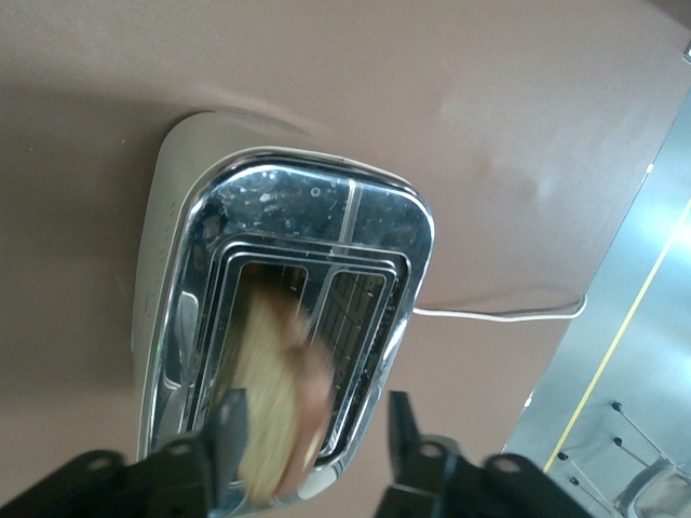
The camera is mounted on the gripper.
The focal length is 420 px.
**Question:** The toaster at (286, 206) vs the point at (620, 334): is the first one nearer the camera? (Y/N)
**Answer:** Y

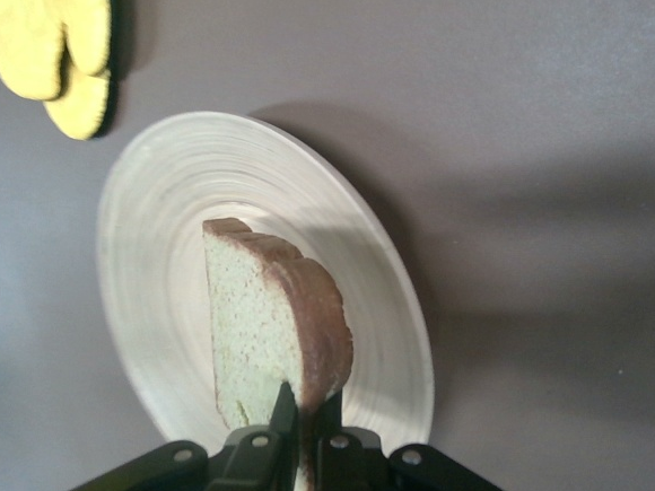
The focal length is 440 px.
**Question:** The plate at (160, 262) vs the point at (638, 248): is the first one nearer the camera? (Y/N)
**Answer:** N

